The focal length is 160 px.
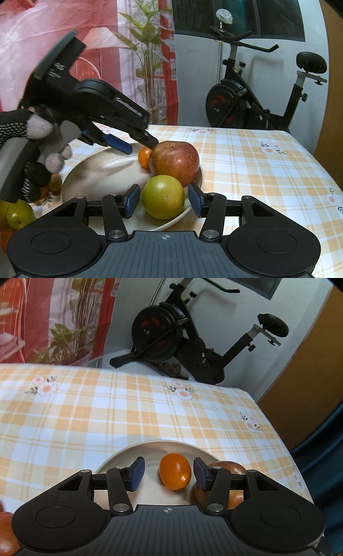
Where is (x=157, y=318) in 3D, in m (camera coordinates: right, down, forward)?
(-0.075, -0.760, 0.981)

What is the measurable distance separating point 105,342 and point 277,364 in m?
1.188

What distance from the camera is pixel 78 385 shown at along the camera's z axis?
244 mm

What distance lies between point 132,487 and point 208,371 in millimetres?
1067

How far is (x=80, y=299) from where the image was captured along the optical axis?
437 millimetres

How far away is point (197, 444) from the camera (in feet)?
0.809

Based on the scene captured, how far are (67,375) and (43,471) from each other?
18.8cm

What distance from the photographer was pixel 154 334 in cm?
106.6

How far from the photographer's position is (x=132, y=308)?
3.516 ft

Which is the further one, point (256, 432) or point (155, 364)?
point (155, 364)

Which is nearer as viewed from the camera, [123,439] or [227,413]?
[123,439]

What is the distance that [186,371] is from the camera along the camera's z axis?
129.4 cm

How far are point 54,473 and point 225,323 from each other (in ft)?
4.313

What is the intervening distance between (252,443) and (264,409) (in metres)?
0.467

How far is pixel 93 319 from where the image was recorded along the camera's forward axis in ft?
1.917

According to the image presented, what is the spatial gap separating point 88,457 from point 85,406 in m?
0.087

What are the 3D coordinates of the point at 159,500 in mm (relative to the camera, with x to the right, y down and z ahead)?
(-10, 87, 165)

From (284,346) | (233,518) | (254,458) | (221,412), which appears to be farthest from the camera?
(284,346)

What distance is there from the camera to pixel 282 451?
32.3 centimetres

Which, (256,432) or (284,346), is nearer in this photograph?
(256,432)

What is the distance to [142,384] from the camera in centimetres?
30.5

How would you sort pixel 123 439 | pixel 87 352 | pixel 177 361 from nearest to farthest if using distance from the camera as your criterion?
pixel 123 439 < pixel 87 352 < pixel 177 361

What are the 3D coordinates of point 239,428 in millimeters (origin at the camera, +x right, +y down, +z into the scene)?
(151, 12, 316)
